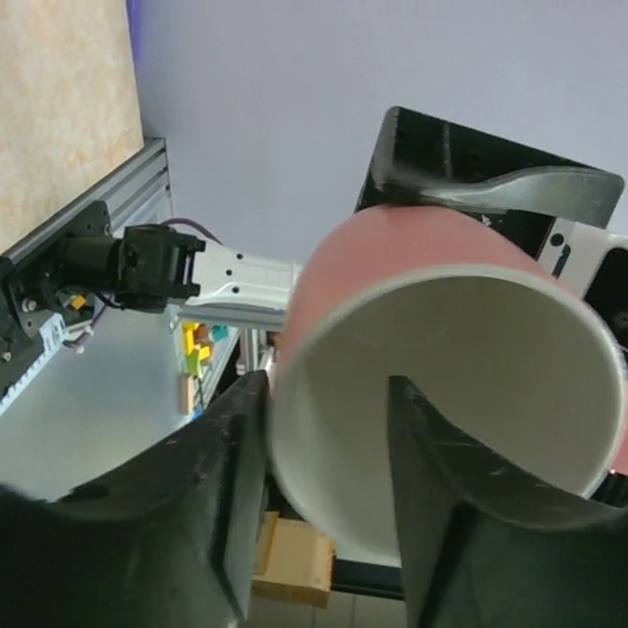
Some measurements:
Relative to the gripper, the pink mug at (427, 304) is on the right.
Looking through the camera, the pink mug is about 192 mm away.
